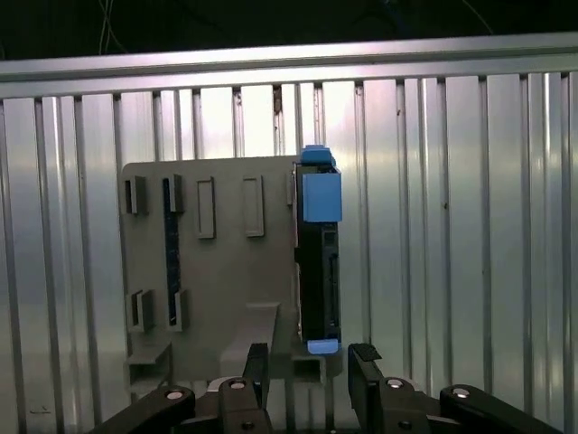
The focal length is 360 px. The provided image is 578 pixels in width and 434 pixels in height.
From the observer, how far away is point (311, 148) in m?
0.190

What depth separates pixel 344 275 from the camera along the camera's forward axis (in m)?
0.356

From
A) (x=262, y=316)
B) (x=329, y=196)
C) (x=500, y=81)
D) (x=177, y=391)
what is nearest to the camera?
(x=177, y=391)

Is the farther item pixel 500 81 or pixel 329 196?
pixel 500 81

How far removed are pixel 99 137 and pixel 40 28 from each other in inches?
47.46

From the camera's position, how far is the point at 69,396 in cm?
36.7

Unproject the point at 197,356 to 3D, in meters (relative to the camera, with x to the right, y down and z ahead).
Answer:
(-0.089, 0.135, 0.355)

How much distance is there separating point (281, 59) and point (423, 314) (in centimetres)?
28.7

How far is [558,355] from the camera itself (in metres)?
0.354

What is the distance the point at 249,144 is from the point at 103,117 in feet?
0.489

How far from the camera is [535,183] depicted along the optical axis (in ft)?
1.147

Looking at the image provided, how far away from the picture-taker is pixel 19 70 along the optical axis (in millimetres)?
354

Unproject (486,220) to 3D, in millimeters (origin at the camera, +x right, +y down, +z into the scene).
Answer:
(198, -1, 354)

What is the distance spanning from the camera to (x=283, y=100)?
13.82 inches

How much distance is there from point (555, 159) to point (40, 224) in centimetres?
51.9

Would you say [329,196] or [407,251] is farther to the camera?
[407,251]

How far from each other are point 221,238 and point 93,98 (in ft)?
0.625

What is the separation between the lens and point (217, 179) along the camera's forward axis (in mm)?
346

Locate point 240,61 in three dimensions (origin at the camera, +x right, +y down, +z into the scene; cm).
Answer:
(-4.5, -15.6, 34.9)

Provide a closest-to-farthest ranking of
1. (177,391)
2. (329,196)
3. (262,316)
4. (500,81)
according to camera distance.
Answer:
(177,391)
(329,196)
(262,316)
(500,81)

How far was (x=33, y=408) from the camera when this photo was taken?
36.8cm

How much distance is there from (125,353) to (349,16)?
1.186 meters

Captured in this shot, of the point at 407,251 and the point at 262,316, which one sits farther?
the point at 407,251
